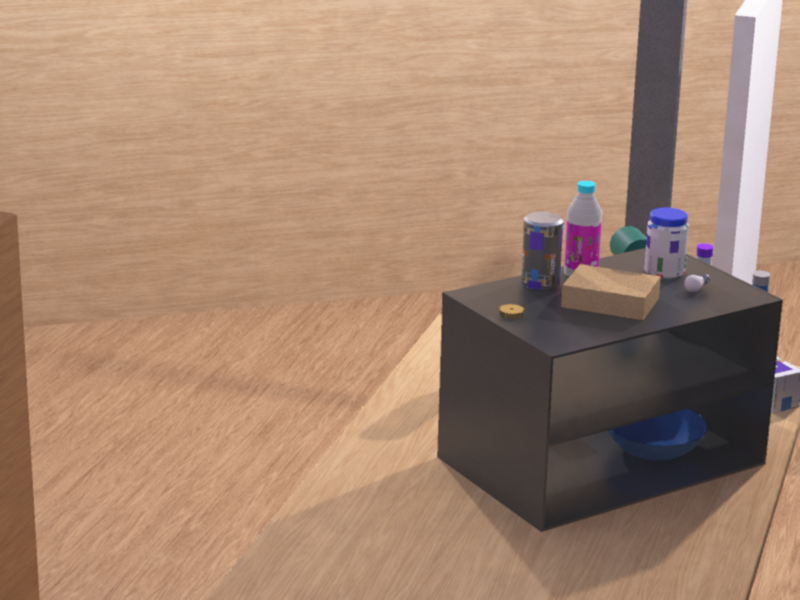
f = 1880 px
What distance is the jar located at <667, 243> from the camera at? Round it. approx. 11 ft
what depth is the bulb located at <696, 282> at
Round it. approx. 10 ft
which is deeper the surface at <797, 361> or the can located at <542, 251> the surface at <797, 361>
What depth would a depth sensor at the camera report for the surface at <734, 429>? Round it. approx. 11 ft
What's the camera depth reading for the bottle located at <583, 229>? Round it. approx. 11 ft
